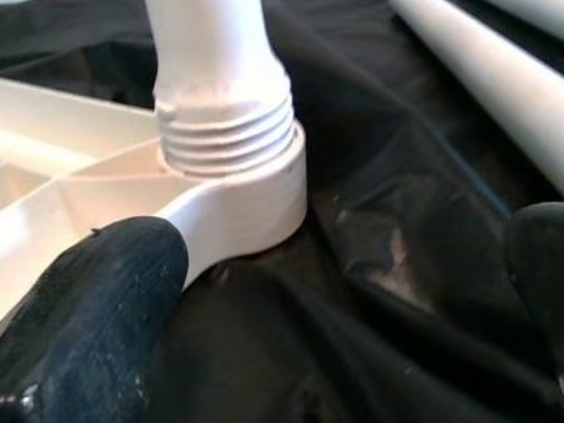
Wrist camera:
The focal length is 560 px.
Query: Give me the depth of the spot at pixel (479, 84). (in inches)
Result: 9
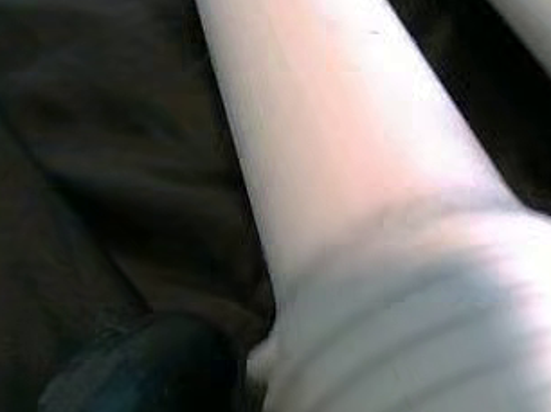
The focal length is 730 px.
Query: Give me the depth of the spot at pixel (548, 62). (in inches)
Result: 5
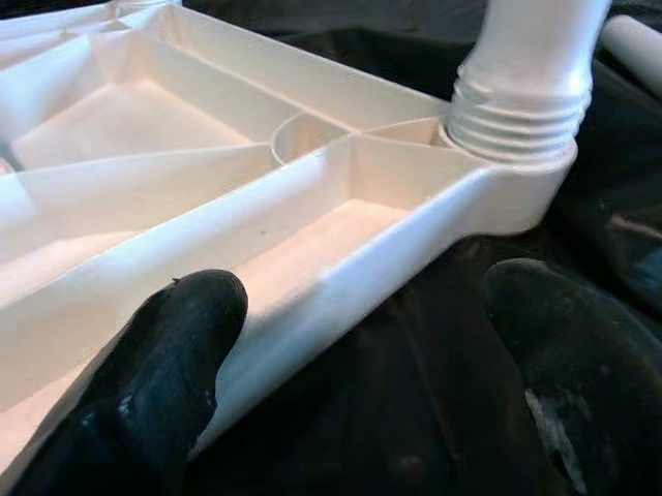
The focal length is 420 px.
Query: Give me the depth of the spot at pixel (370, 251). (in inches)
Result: 5
